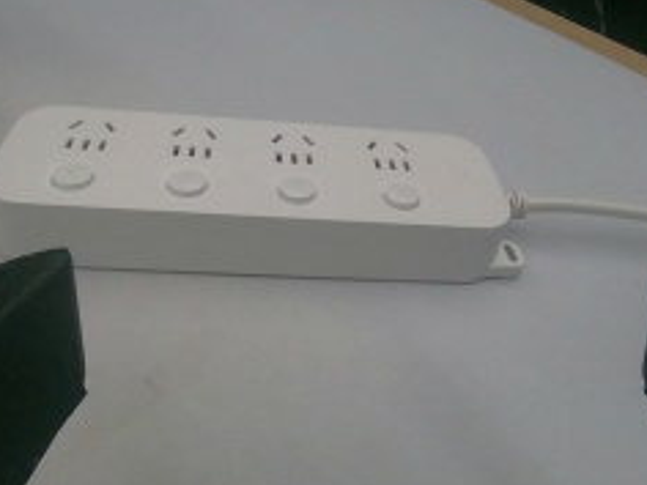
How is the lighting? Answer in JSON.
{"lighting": "dim"}

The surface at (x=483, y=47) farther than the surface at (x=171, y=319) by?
Something like 23.4 cm.

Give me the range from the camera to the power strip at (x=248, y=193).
It's about 22.7 cm away.

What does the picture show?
A white power strip with four outlets and four round buttons lies on a pale surface, with dark gripper parts at the edge of the view.

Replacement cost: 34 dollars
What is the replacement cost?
The replacement cost is 34 dollars.

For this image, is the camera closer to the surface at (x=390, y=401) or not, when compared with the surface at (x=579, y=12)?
yes

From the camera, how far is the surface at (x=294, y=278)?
Roughly 24.1 cm.

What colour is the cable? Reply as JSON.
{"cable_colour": "white"}

